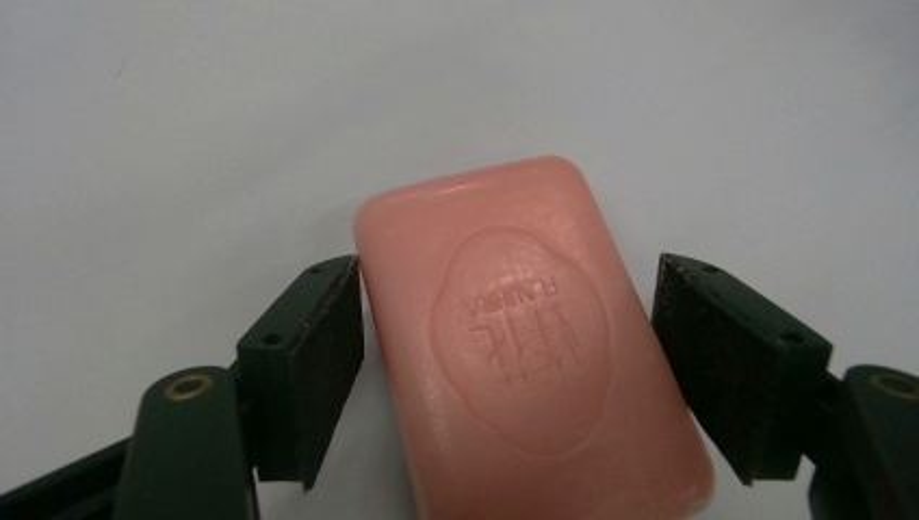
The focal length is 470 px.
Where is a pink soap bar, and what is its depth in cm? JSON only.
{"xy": [549, 434], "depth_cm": 8.2}
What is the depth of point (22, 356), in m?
0.11
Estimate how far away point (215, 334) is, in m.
0.12
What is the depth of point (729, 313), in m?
0.07
